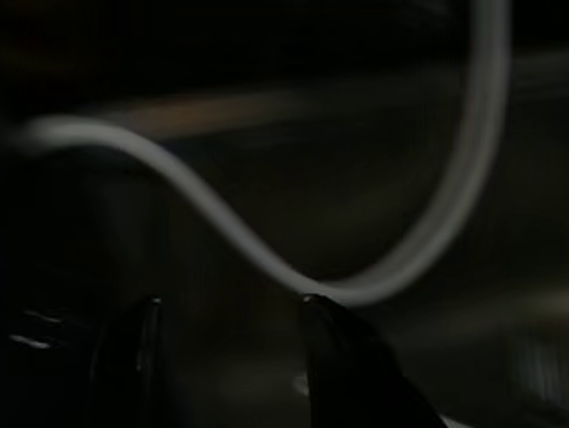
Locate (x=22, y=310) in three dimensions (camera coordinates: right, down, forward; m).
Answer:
(-0.094, 0.035, 0.240)

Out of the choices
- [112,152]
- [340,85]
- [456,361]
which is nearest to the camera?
[112,152]

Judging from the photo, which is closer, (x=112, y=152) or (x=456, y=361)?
(x=112, y=152)

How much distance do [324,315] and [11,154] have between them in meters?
0.241

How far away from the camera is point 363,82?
42.1 cm

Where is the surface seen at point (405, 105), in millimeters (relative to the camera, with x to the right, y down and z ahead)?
(71, -64, 437)

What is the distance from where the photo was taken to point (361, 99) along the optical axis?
423 millimetres

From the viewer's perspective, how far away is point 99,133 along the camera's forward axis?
335 mm

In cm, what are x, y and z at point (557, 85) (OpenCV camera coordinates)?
(17.0, -8.0, 47.4)

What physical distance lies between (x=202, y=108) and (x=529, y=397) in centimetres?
30.4

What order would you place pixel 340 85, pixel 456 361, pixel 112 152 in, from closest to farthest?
pixel 112 152
pixel 340 85
pixel 456 361

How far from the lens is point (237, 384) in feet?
1.459

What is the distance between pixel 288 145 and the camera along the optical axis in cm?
40.9

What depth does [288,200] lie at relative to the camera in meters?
0.422

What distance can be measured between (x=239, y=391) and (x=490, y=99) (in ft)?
0.784

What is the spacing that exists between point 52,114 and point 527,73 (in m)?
0.291

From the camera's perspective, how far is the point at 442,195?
18.66 inches

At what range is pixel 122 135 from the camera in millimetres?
342

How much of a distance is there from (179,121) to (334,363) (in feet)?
0.985

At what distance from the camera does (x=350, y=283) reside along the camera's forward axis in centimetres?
46.4

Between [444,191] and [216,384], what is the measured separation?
0.629ft

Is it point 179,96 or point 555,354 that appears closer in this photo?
point 179,96
